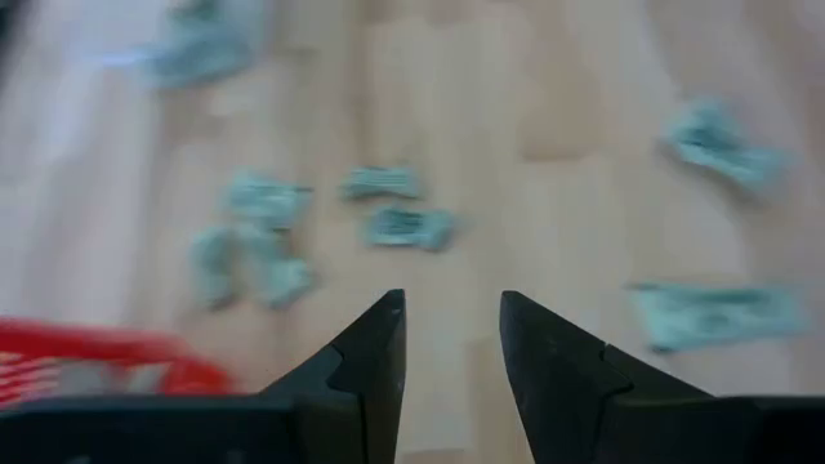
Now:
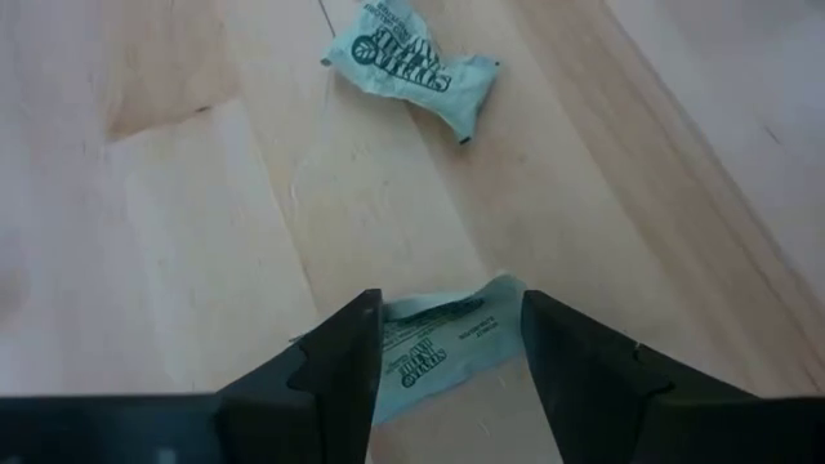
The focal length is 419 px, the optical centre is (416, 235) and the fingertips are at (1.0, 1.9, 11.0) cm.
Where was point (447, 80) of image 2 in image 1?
[746, 161]
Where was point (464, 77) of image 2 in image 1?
[759, 161]
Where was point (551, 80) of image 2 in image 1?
out of view
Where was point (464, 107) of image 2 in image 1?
[758, 178]
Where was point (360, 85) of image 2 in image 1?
[682, 155]
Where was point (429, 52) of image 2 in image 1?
[734, 142]
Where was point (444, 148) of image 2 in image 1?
[731, 201]
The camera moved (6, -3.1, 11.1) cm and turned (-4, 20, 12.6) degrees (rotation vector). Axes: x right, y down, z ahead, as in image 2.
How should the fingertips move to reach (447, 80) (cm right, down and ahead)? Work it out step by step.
Same point in image 1: (746, 161)
Lens distortion: too large to triangulate
Estimated depth ~ 12.0 cm
Right of the camera = (x - centre x) * depth / focal length = (447 - 416) * 12.0 / 419 = 0.9 cm
Down from the camera = (y - centre y) * depth / focal length = (80 - 235) * 12.0 / 419 = -4.4 cm
Offset = (right, down, depth) - fingertips = (0.9, -4.4, 12.0) - (1.0, 1.9, 11.0) = (-0.1, -6.3, 1.0) cm
Between the fingers? no
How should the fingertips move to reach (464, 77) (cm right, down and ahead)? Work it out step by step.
Same point in image 1: (759, 161)
Lens distortion: too large to triangulate
Estimated depth ~ 12.2 cm
Right of the camera = (x - centre x) * depth / focal length = (464 - 416) * 12.2 / 419 = 1.4 cm
Down from the camera = (y - centre y) * depth / focal length = (77 - 235) * 12.2 / 419 = -4.6 cm
Offset = (right, down, depth) - fingertips = (1.4, -4.6, 12.2) - (1.0, 1.9, 11.0) = (0.4, -6.5, 1.2) cm
Between the fingers? no
